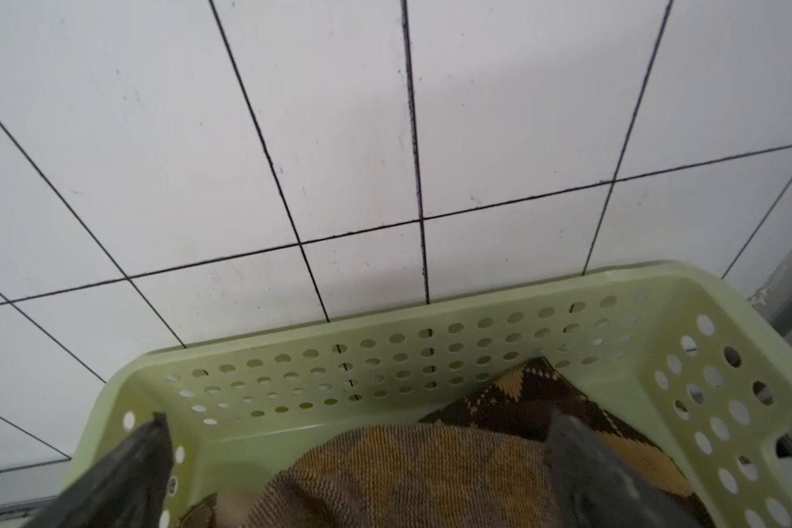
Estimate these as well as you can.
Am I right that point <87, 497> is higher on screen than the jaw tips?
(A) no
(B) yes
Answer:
(A) no
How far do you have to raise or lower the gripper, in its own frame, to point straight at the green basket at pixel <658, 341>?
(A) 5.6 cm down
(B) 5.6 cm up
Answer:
(A) 5.6 cm down
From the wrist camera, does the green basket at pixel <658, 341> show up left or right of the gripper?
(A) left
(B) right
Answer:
(B) right
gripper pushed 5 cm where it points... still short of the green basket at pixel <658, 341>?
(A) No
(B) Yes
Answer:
(B) Yes
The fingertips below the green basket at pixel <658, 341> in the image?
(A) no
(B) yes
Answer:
(B) yes
